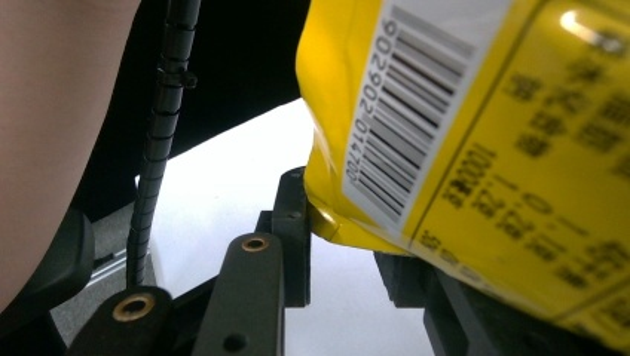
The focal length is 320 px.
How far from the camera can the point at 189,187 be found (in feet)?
1.048

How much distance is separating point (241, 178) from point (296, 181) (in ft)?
0.731

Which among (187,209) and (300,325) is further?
(187,209)

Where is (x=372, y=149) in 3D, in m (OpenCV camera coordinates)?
(0.011, -0.006, 0.064)

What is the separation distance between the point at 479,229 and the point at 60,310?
1372 millimetres

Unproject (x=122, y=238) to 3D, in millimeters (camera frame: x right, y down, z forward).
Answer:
(-727, 230, 1217)

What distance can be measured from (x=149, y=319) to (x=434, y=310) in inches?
2.33

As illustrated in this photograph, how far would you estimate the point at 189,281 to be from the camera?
24.4 centimetres

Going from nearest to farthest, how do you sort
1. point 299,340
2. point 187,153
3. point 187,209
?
point 299,340
point 187,209
point 187,153

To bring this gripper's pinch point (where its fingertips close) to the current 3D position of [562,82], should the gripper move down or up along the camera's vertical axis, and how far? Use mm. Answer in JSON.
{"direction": "up", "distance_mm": 19}

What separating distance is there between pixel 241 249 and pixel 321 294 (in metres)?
0.159

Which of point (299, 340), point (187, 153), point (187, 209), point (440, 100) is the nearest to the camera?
point (440, 100)

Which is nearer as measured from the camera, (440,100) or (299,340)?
(440,100)

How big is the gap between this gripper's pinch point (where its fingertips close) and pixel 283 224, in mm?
35

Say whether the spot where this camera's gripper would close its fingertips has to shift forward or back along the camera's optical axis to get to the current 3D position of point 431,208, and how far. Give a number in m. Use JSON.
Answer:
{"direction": "back", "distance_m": 0.054}

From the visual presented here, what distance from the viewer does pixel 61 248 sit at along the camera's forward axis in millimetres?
220

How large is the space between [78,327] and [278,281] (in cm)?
125.5

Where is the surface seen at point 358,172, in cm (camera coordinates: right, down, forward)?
(1.0, -0.1, 6.9)

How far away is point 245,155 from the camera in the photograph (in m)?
0.338

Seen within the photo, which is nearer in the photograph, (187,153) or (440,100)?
(440,100)

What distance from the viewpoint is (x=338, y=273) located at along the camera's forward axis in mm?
225

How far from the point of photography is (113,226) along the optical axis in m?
1.214

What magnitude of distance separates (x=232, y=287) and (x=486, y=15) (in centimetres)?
6.0

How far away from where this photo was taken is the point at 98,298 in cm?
104.8

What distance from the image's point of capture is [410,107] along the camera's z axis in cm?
5.3

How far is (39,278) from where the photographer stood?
19.9 centimetres

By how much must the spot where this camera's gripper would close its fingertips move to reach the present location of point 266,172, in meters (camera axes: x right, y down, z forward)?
(-0.055, -0.011, 0.200)
